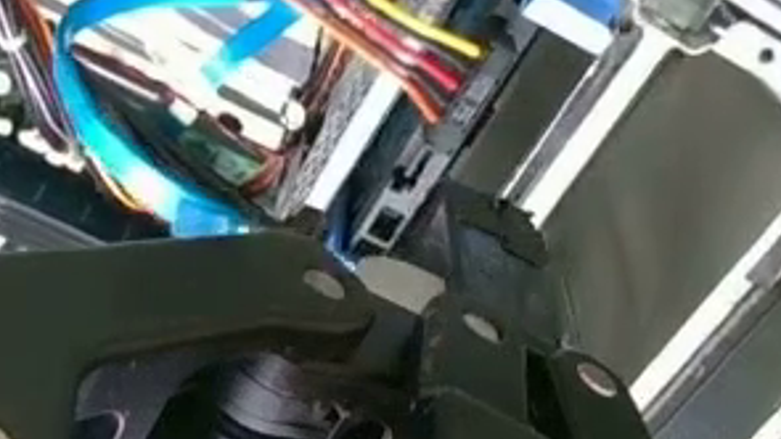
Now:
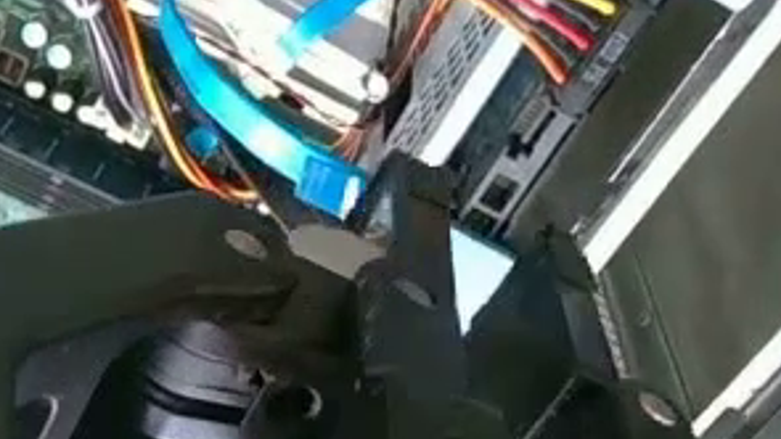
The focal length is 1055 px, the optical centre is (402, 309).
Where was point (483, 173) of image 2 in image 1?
[371, 204]
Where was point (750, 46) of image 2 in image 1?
[617, 83]
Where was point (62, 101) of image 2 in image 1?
[3, 126]
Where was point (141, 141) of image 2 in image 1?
[78, 165]
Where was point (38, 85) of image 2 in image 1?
out of view
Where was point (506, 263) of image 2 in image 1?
hidden
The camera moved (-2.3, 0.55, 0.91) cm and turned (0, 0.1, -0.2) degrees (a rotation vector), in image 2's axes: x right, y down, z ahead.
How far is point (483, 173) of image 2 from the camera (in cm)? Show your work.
Same point in image 1: (371, 204)
Lens distortion: small
With the camera's turn undone = (371, 204) rotated by (0, -0.1, 0.2) degrees = (370, 204)
Parallax in x = 370 - 483 = -113 px
Pixels from centre = 370 - 402 = -32 px
Depth = (focal length * move right - pixels from centre * move ahead) / parallax = (1055 * (-2.3) - (-32) * 0.91) / (-113) = (-2426.5 - (-29.12)) / (-113) = -2397.38 / (-113) = 21.2 cm
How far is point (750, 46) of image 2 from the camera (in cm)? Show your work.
Same point in image 1: (617, 83)
Lens distortion: small
With the camera's turn undone = (617, 83) rotated by (0, -0.1, 0.2) degrees = (616, 84)
Parallax in x = 616 - 750 = -134 px
Pixels from centre = 616 - 402 = 214 px
Depth = (focal length * move right - pixels from centre * move ahead) / parallax = (1055 * (-2.3) - 214 * 0.91) / (-134) = (-2426.5 - 194.74) / (-134) = -2621.24 / (-134) = 19.6 cm
